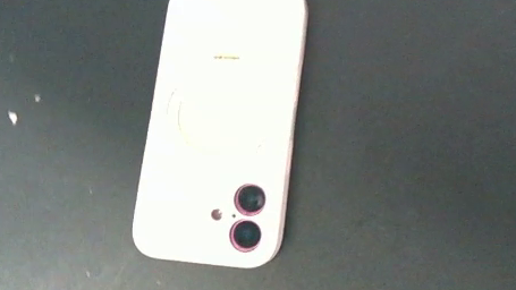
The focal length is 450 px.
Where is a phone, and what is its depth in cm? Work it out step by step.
Location: (219, 145)
Edge pixels: (151, 112), (293, 129)
Size in the image = sqrt((293 - 151)^2 + (129 - 112)^2) = 143 px
True size ≈ 7.7 cm
Distance from the camera = focal length * true size / size in the image = 450 * 7.7 / 143 = 24.2 cm
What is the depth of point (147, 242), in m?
0.222
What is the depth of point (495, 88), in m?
0.227
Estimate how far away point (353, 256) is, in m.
0.222
